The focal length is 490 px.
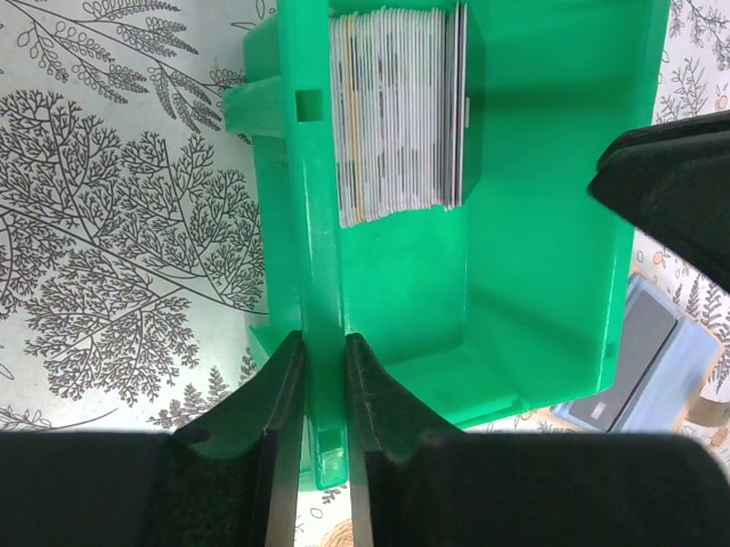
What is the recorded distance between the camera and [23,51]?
14.2 centimetres

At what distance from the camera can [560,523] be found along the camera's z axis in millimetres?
31

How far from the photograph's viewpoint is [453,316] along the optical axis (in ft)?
0.79

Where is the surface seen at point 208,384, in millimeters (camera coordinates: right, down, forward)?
(-65, 46, 199)

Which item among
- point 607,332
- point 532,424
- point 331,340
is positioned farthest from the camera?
point 532,424

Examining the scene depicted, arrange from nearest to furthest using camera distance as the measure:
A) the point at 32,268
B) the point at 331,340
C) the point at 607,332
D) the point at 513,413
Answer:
the point at 331,340 → the point at 32,268 → the point at 607,332 → the point at 513,413

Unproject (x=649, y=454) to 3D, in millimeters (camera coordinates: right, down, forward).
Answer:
(19, 12, 34)

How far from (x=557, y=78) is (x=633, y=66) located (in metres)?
0.03

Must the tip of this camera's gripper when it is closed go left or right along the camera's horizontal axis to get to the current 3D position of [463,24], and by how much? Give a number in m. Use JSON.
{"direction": "right", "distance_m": 0.037}

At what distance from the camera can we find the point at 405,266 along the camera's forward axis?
0.22 metres

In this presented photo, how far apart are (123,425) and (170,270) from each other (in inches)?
2.59

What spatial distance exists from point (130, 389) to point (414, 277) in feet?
0.42

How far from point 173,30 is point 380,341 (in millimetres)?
148

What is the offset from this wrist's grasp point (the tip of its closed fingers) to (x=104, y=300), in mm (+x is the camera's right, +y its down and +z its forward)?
(-83, -11, 23)

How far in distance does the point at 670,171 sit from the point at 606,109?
0.205ft

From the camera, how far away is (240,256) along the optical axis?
19.1cm

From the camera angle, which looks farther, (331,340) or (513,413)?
(513,413)

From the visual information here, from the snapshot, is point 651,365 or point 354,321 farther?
point 651,365

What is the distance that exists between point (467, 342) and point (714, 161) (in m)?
0.15

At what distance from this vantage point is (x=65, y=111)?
15.1 cm

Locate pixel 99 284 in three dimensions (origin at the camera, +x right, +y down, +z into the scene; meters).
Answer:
(-0.095, 0.004, 0.169)

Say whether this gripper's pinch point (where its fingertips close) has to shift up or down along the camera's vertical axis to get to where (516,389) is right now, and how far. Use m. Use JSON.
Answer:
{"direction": "down", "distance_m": 0.030}

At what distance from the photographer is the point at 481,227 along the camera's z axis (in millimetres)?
222

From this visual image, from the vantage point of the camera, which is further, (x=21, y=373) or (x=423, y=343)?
(x=423, y=343)

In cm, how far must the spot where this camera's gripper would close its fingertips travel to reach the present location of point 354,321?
6.9

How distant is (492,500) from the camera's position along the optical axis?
0.103 ft

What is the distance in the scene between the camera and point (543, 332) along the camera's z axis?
205 mm
